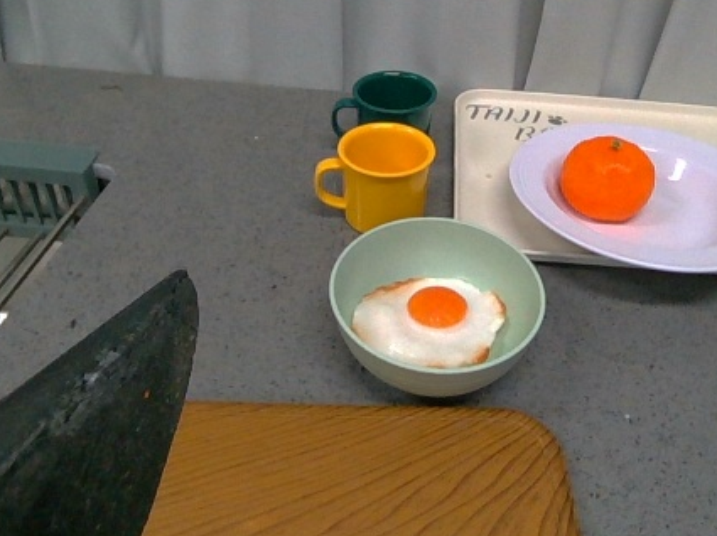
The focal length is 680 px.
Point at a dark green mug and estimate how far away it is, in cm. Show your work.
Location: (402, 96)
Opposite edges: (335, 105), (436, 99)
Span in pixels = sqrt((436 - 335)**2 + (105 - 99)**2) = 101 px
Actual span ~ 9.2 cm
Distance from the camera = focal length * actual span / span in pixels = 680 * 9.2 / 101 = 61.9 cm
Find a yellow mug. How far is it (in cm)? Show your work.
Location: (383, 159)
Opposite edges: (317, 166), (425, 185)
Span in pixels = sqrt((425 - 317)**2 + (185 - 166)**2) = 110 px
Actual span ~ 8.7 cm
Distance from the camera = focal length * actual span / span in pixels = 680 * 8.7 / 110 = 53.8 cm
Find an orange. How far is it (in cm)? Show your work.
Location: (608, 176)
Opposite edges: (560, 179), (653, 179)
Span in pixels = 653 - 560 = 93 px
Actual span ~ 7.4 cm
Distance from the camera = focal length * actual span / span in pixels = 680 * 7.4 / 93 = 54.1 cm
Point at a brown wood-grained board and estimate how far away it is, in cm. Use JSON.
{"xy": [267, 484], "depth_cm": 35.2}
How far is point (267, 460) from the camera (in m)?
0.36
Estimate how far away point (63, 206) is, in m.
0.62
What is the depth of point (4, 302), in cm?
51.9
